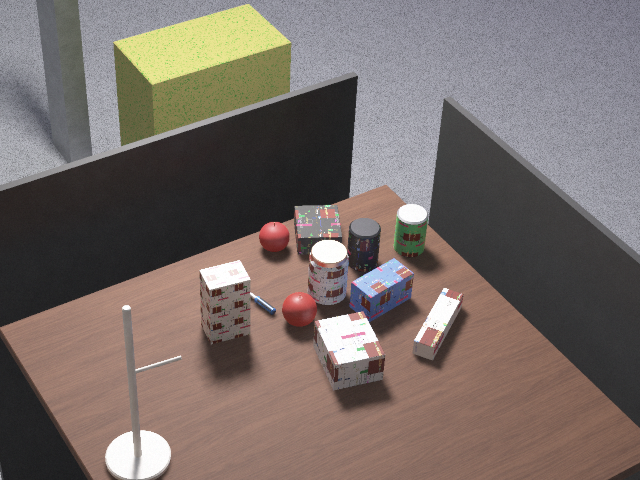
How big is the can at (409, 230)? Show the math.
Physical span ≈ 12.6 cm
Opposite edges: (407, 256), (413, 204)
Apparent span = √((413 − 407)² + (256 − 204)²) = 52 px
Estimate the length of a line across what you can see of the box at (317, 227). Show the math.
Physical span ≈ 10.8 cm
Opposite edges: (295, 230), (340, 225)
Apparent span = √((340 − 295)² + (230 − 225)²) = 45 px
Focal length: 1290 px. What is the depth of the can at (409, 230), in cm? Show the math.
Depth = focal length × physical span ÷ apparent span = 1290 × 12.6 ÷ 52 = 312.6 cm
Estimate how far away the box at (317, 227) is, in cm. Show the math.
Depth = focal length × physical span ÷ apparent span = 1290 × 10.8 ÷ 45 = 309.6 cm
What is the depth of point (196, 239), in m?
3.270
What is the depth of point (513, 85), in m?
5.306
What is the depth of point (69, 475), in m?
3.541
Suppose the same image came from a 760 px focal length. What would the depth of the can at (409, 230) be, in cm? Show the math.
Depth = focal length × physical span ÷ apparent span = 760 × 12.6 ÷ 52 = 184.2 cm
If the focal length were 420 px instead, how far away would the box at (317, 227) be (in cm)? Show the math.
Depth = focal length × physical span ÷ apparent span = 420 × 10.8 ÷ 45 = 100.8 cm
